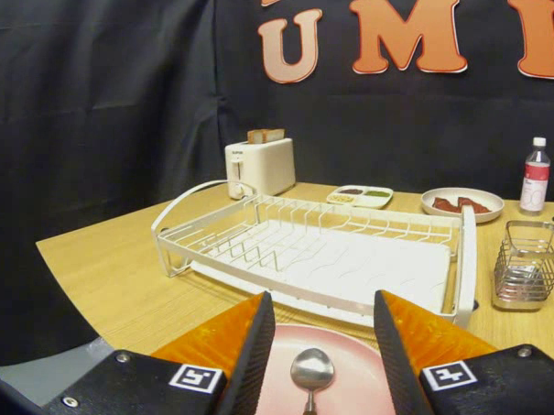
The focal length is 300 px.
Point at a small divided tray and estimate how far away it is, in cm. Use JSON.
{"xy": [359, 195], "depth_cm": 70.3}
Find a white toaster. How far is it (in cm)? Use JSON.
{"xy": [260, 166], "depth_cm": 67.3}
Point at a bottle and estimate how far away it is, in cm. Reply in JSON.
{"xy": [535, 177], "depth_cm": 50.9}
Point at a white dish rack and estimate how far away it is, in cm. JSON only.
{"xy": [313, 258], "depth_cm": 40.1}
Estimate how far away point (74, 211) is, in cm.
73.4
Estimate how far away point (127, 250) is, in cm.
41.7
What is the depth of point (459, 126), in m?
0.73
